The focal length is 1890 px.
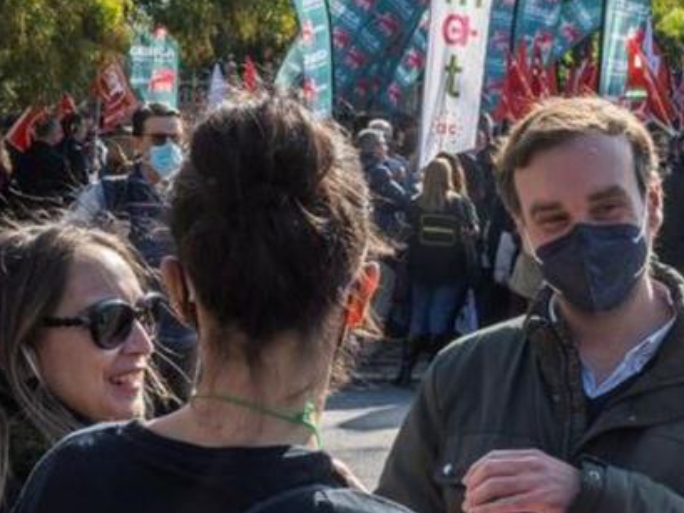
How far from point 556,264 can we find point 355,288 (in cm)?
103

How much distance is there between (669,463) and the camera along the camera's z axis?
2975 mm

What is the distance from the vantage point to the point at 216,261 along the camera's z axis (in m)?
2.08

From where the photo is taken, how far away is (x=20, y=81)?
21.0 meters

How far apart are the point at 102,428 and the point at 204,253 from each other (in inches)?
9.0

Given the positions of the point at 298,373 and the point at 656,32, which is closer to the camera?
the point at 298,373

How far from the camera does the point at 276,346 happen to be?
2.06m

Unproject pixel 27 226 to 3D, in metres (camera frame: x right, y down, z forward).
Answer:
(-0.55, -0.05, 3.41)

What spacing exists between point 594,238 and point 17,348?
98 cm

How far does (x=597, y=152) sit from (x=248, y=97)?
3.90 ft

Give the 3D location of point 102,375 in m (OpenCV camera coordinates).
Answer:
(-0.40, 0.20, 3.25)

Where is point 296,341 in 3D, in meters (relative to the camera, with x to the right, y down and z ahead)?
(-0.05, 0.09, 2.07)

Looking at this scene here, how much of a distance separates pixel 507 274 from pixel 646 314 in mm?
10029

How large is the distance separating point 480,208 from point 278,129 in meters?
14.5

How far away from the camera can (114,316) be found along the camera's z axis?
10.6 feet

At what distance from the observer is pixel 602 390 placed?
3.09 metres

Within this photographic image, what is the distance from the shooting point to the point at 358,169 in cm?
223

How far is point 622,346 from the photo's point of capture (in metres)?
3.16

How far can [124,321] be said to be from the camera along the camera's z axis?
323 centimetres
